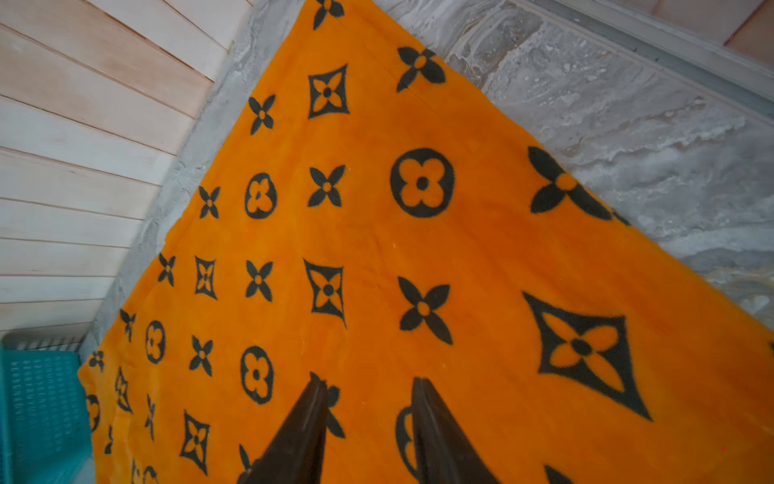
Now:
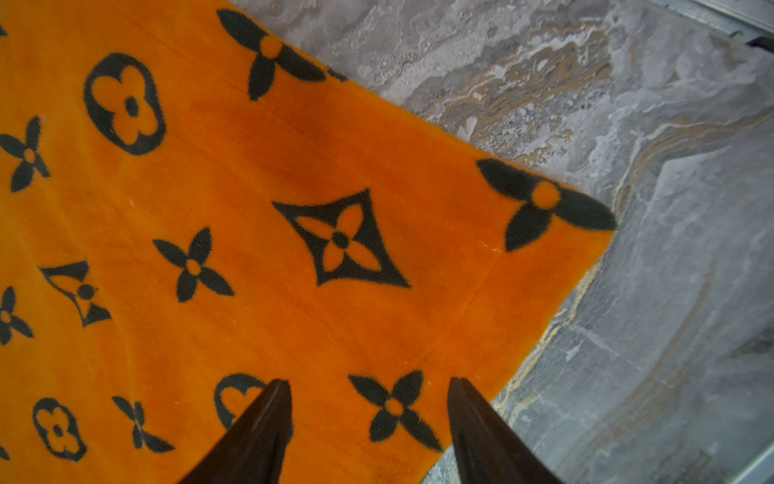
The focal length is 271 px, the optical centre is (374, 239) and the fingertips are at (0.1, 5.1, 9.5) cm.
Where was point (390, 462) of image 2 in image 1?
out of view
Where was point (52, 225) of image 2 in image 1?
[325, 237]
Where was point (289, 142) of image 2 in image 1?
[557, 253]
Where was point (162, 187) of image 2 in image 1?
[422, 244]
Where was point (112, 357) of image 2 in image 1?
[324, 343]
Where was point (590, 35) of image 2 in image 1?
out of view
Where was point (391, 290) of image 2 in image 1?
[629, 414]
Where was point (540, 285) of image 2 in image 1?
out of view
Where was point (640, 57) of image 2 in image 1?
out of view
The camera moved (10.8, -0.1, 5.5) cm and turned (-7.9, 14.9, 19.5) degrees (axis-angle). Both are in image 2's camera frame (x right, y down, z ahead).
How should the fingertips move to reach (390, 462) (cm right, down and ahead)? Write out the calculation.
Match in image 1: out of view, so can't triangulate
Depth by eye ≈ 16.4 cm
Right of the camera ≈ 1.0 cm
Down from the camera ≈ 12.6 cm
From the fingertips = (right, down, depth) - fingertips = (1.0, 12.6, 16.4) - (0.1, 5.1, 9.5) = (0.9, 7.5, 6.9) cm
If I closed now, would that point be between the fingertips? no
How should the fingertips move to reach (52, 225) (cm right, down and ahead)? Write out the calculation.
Match in image 1: (325, 237)
Lens distortion: small
Without the rotation = (325, 237) rotated by (7.9, -14.9, -19.5) degrees = (243, 229)
Shift in x = 243 - 52 = 191 px
Pixels from centre = 243 - 374 = -131 px
Depth = (focal length × move right - pixels from centre × move ahead) / shift = (271 × 10.8 - (-131) × 5.5) / 191 = (2926.8 - (-720.5)) / 191 = 3647.3 / 191 = 19.1 cm
Right of the camera = (x - centre x) × depth / focal length = (52 - 374) × 19.1 / 271 = -22.7 cm
Down from the camera = (y - centre y) × depth / focal length = (225 - 239) × 19.1 / 271 = -1.0 cm
From the fingertips = (right, down, depth) - fingertips = (-22.7, -1.0, 19.1) - (0.1, 5.1, 9.5) = (-22.8, -6.1, 9.6) cm
If I closed now, would that point be between the fingertips? no
